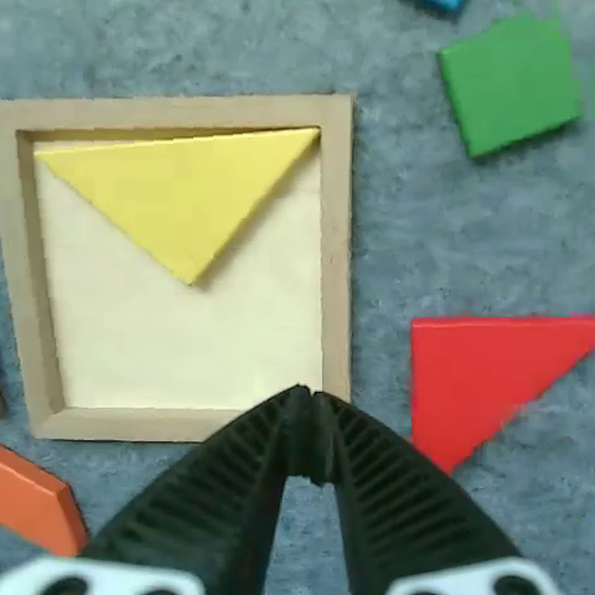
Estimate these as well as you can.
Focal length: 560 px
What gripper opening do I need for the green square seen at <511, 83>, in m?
0.036 m.
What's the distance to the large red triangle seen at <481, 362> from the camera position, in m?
0.187 m.
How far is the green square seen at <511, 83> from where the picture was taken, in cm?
16.7 cm.
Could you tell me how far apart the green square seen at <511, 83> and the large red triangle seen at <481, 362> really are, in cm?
8.8 cm.
